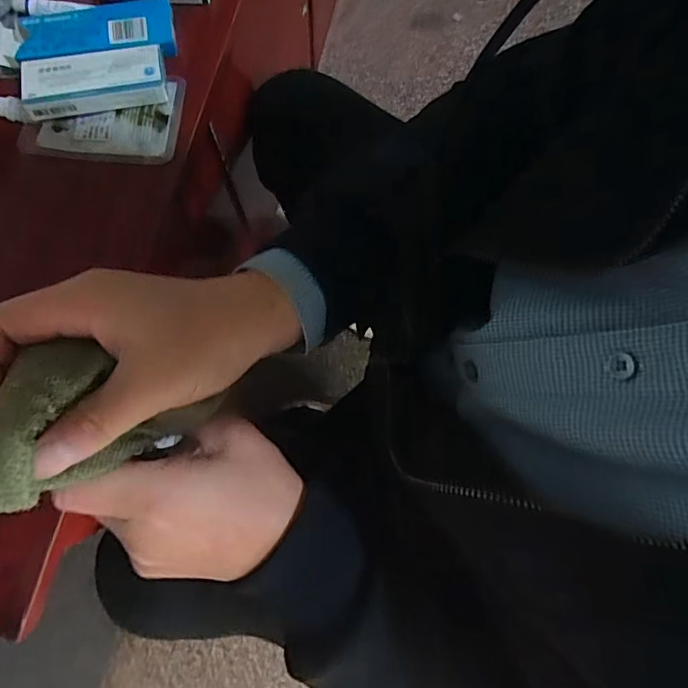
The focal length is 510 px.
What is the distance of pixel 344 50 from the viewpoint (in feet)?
3.353

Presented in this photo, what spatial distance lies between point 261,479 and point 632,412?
163mm

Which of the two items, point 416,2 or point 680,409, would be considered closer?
point 680,409

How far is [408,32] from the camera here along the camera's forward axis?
107.2 cm

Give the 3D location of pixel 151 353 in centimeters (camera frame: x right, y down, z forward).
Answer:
(-8.6, 0.3, 22.2)

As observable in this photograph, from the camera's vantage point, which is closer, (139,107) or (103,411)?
(103,411)

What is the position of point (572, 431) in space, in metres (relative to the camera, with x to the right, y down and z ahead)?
(0.096, 0.034, 0.232)

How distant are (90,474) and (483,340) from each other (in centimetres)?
19.9

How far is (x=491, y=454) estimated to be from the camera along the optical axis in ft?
1.018

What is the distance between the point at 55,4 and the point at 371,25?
33.24 inches

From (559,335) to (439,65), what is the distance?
1.031 metres

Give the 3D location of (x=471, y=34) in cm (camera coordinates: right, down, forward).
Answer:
(28.9, -70.7, 108.5)

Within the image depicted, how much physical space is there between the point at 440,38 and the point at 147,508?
1.188 meters

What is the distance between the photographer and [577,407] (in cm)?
23.2

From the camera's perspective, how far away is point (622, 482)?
0.236 meters

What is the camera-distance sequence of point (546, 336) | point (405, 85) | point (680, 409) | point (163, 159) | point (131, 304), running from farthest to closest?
1. point (405, 85)
2. point (163, 159)
3. point (546, 336)
4. point (131, 304)
5. point (680, 409)

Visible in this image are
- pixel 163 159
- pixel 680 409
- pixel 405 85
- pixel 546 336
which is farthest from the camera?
pixel 405 85

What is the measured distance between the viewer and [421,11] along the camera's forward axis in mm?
1100

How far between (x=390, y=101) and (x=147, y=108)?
76.9 cm

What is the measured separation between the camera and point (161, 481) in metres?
0.237

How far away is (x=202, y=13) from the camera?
15.82 inches

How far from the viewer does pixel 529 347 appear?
9.96 inches

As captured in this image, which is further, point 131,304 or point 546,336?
point 546,336
